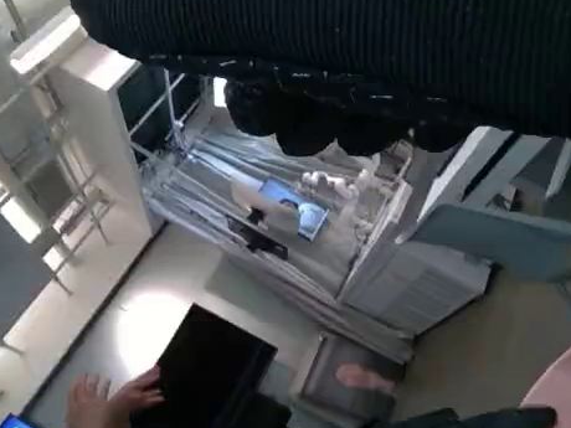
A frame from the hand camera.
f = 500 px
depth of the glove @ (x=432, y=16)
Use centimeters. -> roughly 7.5 centimeters
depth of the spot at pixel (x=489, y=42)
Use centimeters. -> roughly 7.2 centimeters
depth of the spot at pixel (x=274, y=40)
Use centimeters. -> roughly 8.5 centimeters
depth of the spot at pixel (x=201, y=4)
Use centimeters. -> roughly 8.7 centimeters
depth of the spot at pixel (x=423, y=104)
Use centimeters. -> roughly 8.3 centimeters
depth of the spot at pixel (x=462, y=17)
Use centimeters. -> roughly 7.3 centimeters
